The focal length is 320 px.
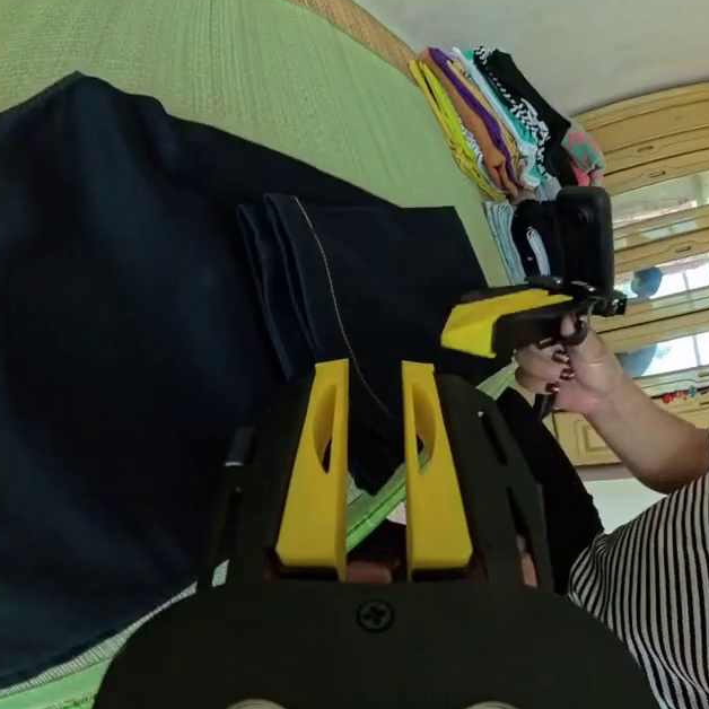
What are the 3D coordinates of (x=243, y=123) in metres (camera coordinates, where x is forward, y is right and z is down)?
(0.251, -0.109, -0.223)

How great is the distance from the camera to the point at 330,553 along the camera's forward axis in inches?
2.37

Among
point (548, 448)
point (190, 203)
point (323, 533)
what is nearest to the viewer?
point (323, 533)

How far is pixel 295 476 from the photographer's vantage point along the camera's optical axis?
0.255ft

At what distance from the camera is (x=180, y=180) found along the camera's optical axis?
6.88 inches

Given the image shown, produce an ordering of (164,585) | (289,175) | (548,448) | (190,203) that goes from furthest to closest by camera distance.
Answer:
(548,448) → (289,175) → (190,203) → (164,585)

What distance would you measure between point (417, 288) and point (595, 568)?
1.545ft

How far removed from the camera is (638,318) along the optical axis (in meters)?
1.180

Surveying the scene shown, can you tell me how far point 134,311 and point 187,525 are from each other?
0.380 feet

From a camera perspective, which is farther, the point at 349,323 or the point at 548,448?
the point at 548,448

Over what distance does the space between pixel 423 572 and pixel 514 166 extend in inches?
36.25

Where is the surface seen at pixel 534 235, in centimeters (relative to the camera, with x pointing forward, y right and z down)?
(68.5, 44.5, -30.5)

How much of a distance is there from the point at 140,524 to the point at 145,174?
197mm

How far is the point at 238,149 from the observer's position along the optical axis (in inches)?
8.36

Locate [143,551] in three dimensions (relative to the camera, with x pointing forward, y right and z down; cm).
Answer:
(11.2, -10.2, 9.0)

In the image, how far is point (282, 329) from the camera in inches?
8.31

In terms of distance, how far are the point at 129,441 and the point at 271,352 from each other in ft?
0.341

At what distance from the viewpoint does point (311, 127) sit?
32.0 cm

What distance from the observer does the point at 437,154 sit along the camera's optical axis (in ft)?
1.980

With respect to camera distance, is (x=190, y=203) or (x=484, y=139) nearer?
(x=190, y=203)

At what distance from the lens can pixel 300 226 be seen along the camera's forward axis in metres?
0.235

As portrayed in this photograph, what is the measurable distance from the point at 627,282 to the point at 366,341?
168.5 centimetres

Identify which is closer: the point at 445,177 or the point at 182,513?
the point at 182,513
